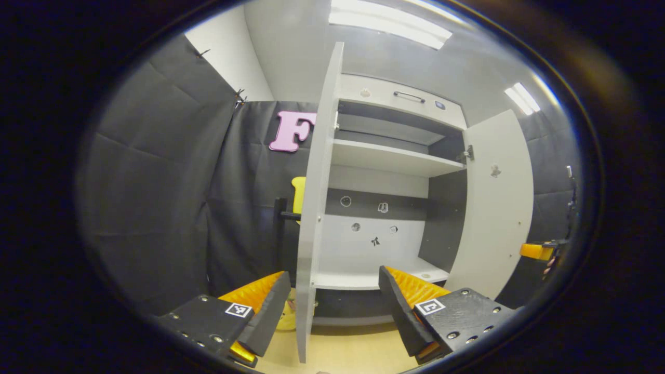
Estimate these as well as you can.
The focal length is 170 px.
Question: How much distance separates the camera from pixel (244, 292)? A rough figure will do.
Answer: 9 cm.

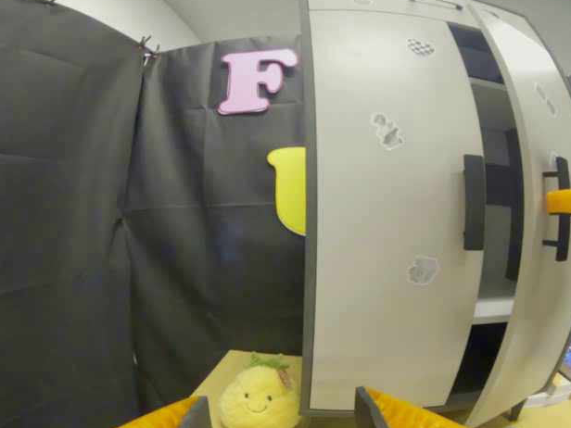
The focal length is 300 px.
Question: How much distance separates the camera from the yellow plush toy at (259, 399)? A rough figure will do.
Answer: 48 cm.

